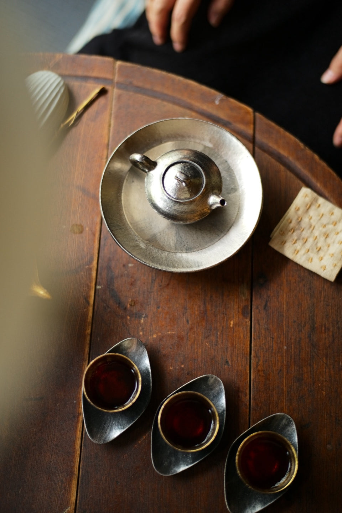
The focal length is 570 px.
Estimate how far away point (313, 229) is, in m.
0.74
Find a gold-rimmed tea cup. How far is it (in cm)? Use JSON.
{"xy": [266, 461], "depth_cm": 66.2}
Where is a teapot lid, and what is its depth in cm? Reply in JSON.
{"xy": [183, 180], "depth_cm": 66.4}
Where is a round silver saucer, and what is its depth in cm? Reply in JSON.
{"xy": [167, 233], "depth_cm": 71.6}
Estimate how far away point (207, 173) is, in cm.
68.2
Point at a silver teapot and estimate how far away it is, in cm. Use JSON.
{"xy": [181, 184], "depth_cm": 66.6}
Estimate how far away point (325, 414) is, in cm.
69.7
